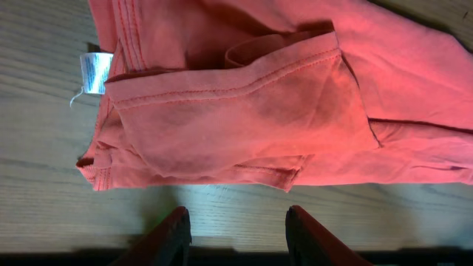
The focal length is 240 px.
With the photo rotated by one half turn, is the sleeve at column 244, row 119 to the left or right of the small white label at column 97, row 73?
A. right B. left
Answer:
B
To push the small white label at column 97, row 73 away from the sleeve at column 244, row 119, which side of the small white label at column 97, row 73 does my hand go on, right or left, from the camera's view?
A. left B. right
Answer:
B
